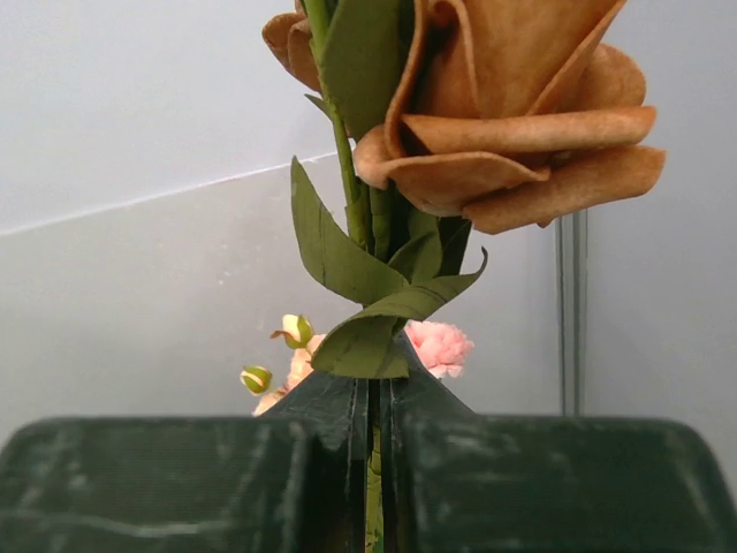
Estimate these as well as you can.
**Question:** Taking the rust-brown rose at (517, 115) as the closer one, how much farther is point (27, 111)?
**Answer:** Roughly 44.9cm farther from the camera.

**Question:** Please tell me the depth of the green flower stem at (355, 209) as seen from the camera.
**Answer:** 9.9cm, roughly.

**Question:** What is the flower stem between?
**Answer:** The two dark gripper fingers.

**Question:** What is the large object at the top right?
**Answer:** It is an orange-brown artificial rose.

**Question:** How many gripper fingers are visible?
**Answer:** Two gripper fingers.

